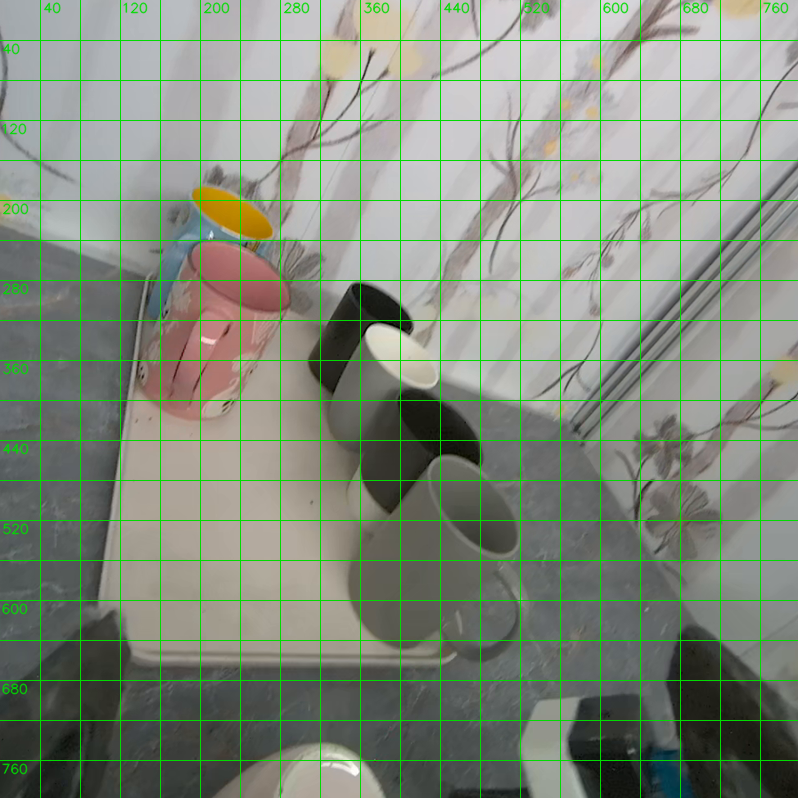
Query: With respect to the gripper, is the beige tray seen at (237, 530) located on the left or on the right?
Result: left
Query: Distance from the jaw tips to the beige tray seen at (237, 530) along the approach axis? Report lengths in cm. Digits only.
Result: 23.8
